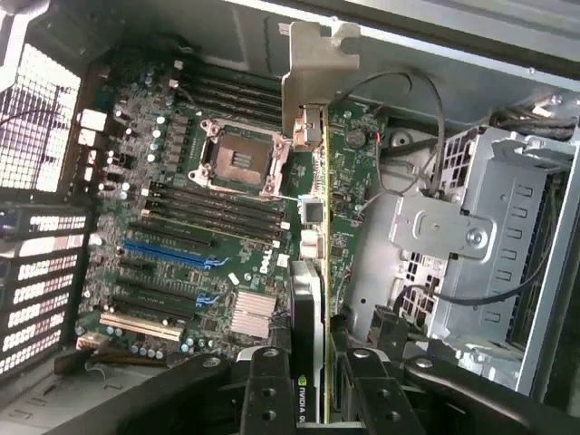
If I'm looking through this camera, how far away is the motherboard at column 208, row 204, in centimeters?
38cm
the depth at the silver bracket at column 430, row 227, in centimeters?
31cm
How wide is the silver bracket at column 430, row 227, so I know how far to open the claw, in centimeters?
5cm
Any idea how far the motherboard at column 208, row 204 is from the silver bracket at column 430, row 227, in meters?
0.22m
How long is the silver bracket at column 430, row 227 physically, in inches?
3in
